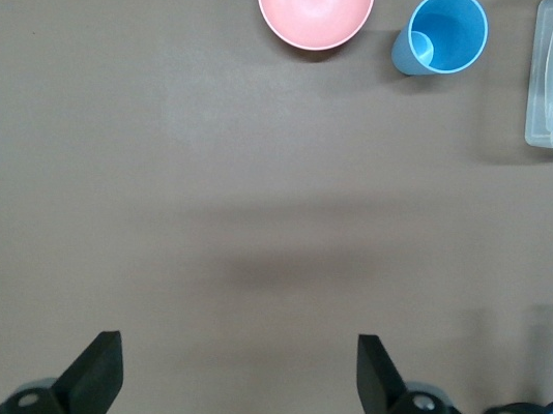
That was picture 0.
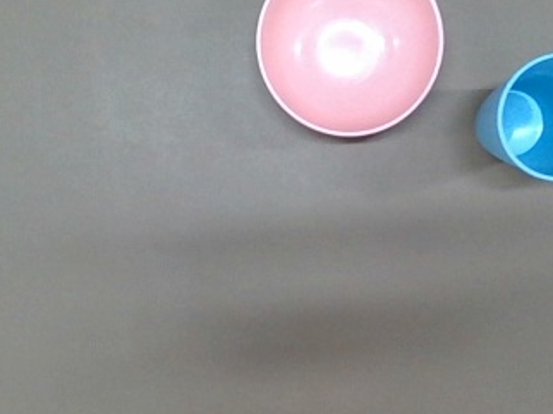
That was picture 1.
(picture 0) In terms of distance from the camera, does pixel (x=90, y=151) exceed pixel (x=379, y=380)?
yes
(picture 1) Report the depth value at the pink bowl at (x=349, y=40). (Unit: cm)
52.3 cm
